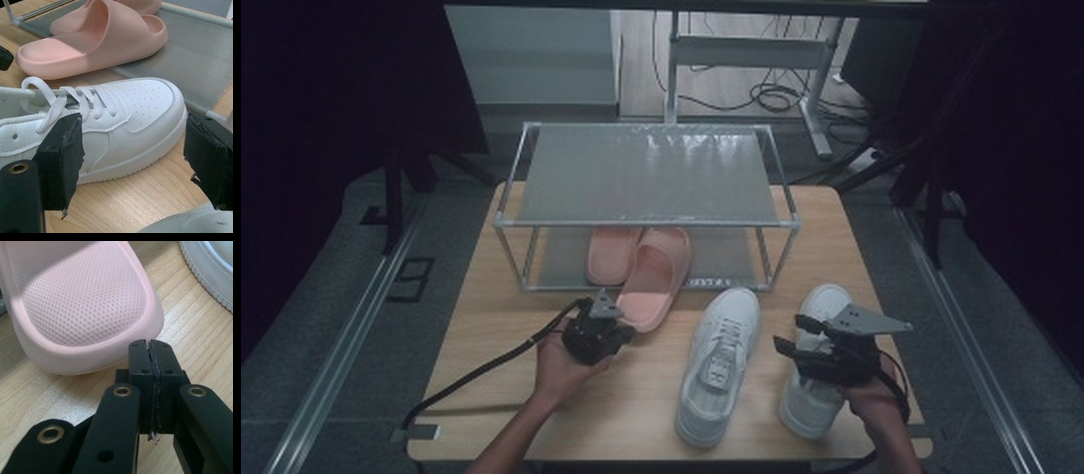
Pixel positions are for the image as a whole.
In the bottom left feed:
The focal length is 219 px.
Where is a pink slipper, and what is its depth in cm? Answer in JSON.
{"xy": [80, 305], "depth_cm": 11.5}
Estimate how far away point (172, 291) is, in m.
0.18
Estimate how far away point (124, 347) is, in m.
0.10
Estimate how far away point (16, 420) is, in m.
0.13
